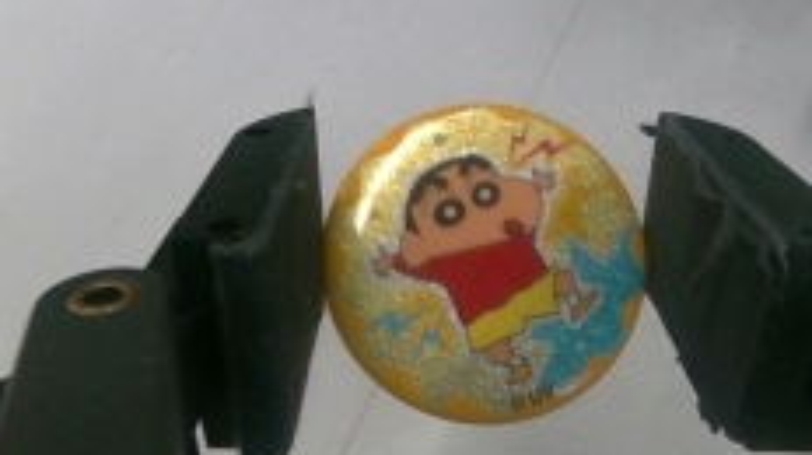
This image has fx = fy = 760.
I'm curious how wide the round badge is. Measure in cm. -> 3.9
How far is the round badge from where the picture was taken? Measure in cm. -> 9.4
